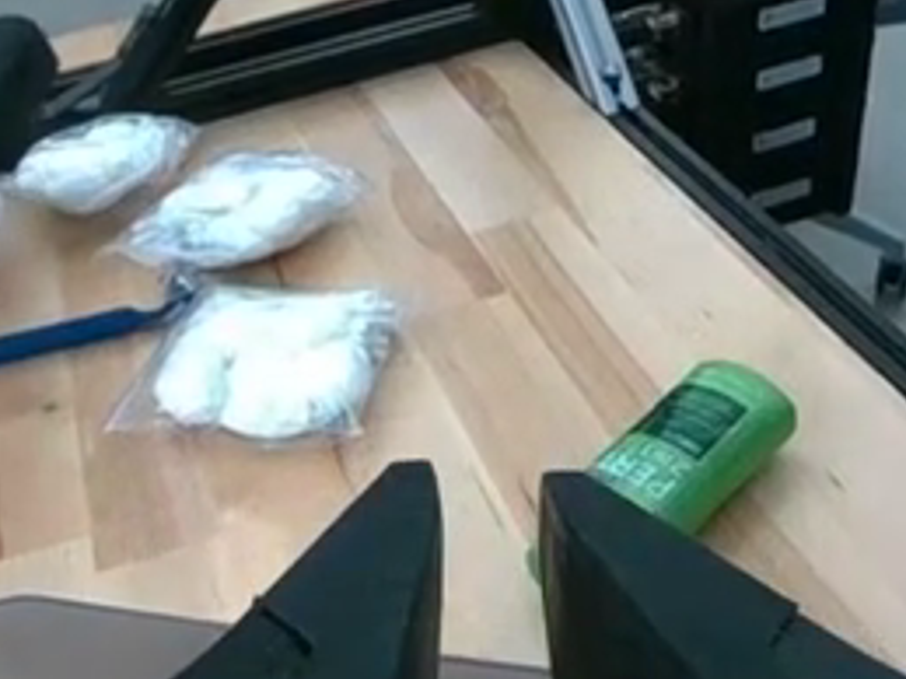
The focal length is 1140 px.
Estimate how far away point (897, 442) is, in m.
0.366
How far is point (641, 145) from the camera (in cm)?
53.7
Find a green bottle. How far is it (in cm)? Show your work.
Location: (711, 432)
Opposite edges: (657, 404), (741, 488)
Apparent span = √((741 - 657)² + (488 - 404)²) = 119 px
Actual span ≈ 3.6 cm
Distance = focal length · actual span / apparent span = 1140 · 3.6 / 119 = 34.5 cm
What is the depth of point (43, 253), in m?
0.533
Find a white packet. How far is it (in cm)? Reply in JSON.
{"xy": [260, 372], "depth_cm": 41.0}
